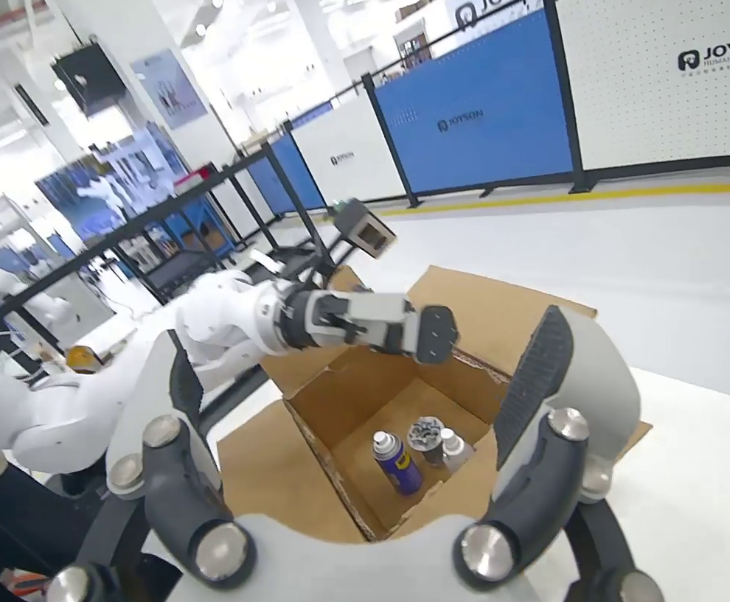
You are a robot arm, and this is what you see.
Q: What's the depth of the surface at (583, 160) in this frame?
A: 2.15 m.
Q: How far off is the surface at (546, 144) from whoever took this picture?
A: 2.23 m.
Q: What's the range from the camera to the surface at (68, 74)?
A: 2.94 m.
Q: please estimate depth for the surface at (491, 67)
A: 2.15 m.
Q: Distance between the surface at (571, 141) and the surface at (68, 74) please
A: 4.00 m.
Q: So how far is the surface at (546, 144) from the surface at (472, 202)?
A: 0.69 m.
Q: Which is closest to the camera between the surface at (582, 28) and the surface at (472, 202)?
A: The surface at (582, 28).
